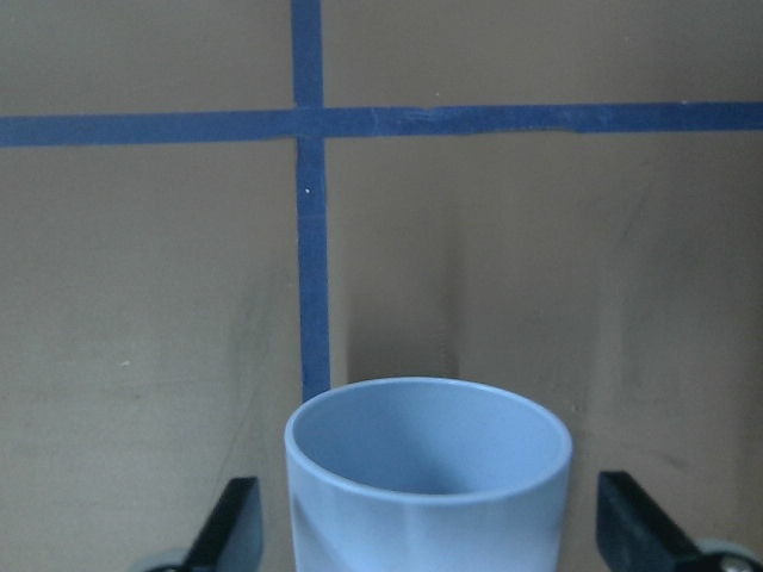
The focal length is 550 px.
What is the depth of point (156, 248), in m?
0.190
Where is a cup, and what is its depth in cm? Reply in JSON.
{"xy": [420, 473], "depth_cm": 18.0}
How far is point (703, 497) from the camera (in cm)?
20.5
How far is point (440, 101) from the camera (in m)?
0.188
